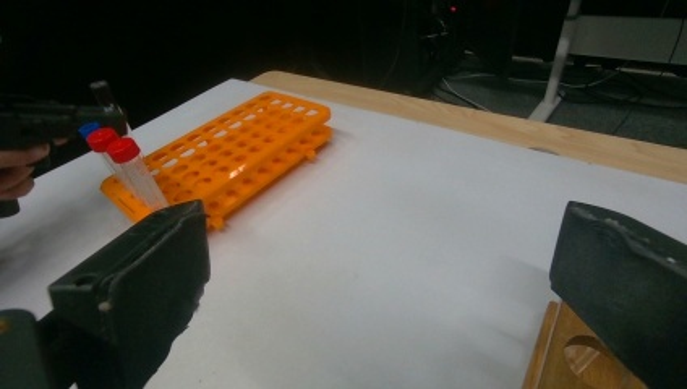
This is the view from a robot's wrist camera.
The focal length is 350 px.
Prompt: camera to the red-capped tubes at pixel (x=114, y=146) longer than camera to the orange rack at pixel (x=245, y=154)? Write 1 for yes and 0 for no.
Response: 0

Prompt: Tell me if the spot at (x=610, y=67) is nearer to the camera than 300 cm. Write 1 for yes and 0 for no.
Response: 1

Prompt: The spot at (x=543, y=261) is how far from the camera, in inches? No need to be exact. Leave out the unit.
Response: 11

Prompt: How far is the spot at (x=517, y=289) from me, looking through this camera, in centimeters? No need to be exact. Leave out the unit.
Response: 26

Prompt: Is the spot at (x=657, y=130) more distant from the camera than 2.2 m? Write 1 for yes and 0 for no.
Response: 0

